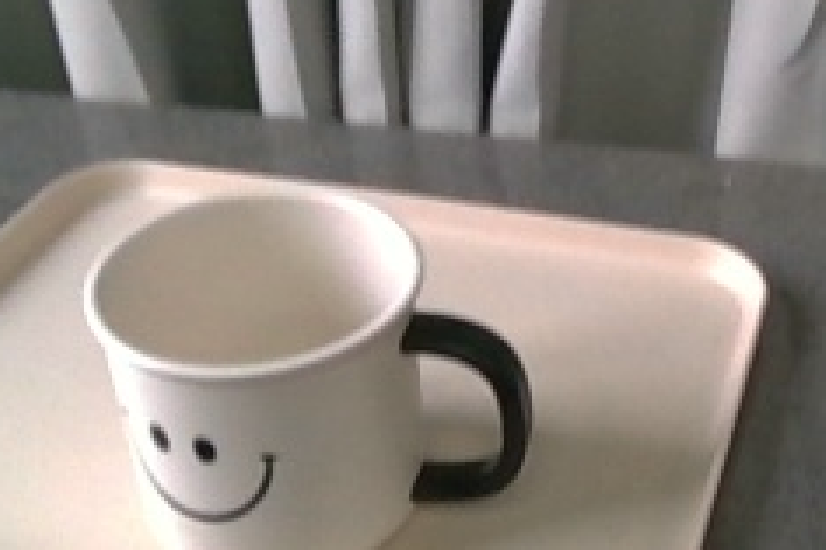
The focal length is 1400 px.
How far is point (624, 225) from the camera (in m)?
0.558
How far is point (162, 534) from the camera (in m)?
0.422
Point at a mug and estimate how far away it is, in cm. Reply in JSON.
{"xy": [253, 320], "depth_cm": 45.1}
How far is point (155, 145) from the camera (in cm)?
64.9
